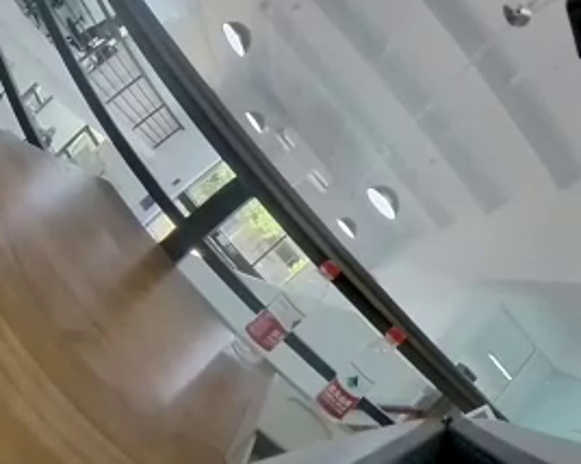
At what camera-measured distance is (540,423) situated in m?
2.722

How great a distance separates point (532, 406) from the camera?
303.0 cm

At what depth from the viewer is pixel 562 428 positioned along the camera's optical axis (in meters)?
2.407

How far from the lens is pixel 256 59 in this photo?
23.411 feet

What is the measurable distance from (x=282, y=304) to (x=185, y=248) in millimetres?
311

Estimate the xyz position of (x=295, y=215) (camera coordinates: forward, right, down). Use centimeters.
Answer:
(78.8, 1.2, -3.7)

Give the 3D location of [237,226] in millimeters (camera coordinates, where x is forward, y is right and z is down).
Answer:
(8006, -1203, -124)

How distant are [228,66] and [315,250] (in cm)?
748.4

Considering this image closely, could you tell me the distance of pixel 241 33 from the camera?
14.745 feet

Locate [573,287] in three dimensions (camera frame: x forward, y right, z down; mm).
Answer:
(1673, 1933, 371)

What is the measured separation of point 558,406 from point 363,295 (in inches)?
157.99

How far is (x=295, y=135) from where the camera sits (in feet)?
26.284

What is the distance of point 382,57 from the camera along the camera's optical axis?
14.290ft

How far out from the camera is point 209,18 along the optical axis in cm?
573.7

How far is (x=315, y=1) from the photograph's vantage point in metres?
4.801

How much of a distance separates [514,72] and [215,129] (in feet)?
10.574

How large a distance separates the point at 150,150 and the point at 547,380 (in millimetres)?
8978

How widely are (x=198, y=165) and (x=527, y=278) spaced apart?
7.452m
